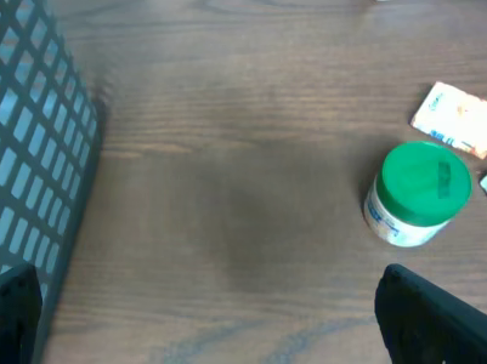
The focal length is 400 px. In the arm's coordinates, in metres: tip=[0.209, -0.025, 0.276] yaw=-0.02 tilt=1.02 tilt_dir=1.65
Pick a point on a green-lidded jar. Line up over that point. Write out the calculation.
Green-lidded jar: at (417, 198)
Where the gripper would land: (252, 359)
Gap right in the image ~ 0.135 m
Gap up in the image ~ 0.105 m
Image right, in the arm's axes = (cos(yaw), sin(yaw)) = (cos(-0.02), sin(-0.02)) = (1.000, -0.020)
Image up, in the arm's axes = (-sin(yaw), cos(yaw)) = (0.020, 1.000)
Move = gap right * image right + gap up * image up = 0.135 * (1.000, -0.020) + 0.105 * (0.020, 1.000) = (0.137, 0.102) m
New position = tip + move = (0.209, -0.025) + (0.137, 0.102) = (0.346, 0.077) m
Distance to move = sqrt(0.137**2 + 0.102**2) = 0.171 m
Lined up before the move (within 0.02 m)? 0.171 >= 0.02, so no
